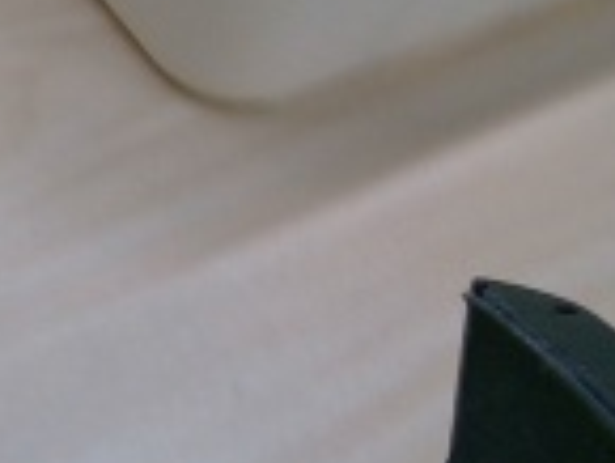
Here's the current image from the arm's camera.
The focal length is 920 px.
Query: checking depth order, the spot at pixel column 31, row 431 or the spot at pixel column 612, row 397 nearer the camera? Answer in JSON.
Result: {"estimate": "spot at pixel column 612, row 397"}
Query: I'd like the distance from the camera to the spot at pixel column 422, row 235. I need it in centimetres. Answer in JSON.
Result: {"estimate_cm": 23.2}
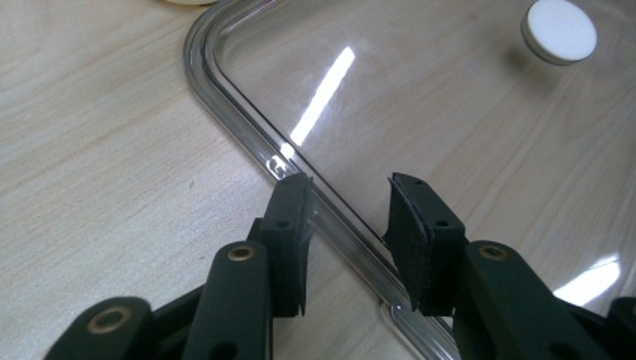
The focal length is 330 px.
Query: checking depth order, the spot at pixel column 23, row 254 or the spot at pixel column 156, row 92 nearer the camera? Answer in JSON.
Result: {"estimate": "spot at pixel column 23, row 254"}
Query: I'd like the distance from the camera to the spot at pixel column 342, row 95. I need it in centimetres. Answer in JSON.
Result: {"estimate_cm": 14.0}
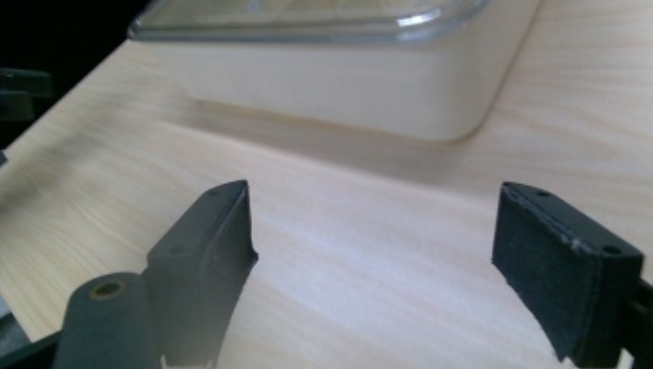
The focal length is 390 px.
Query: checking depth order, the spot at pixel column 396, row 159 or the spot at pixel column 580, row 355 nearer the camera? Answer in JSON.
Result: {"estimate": "spot at pixel column 580, row 355"}
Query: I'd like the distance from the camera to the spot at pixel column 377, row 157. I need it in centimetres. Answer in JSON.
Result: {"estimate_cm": 24.1}
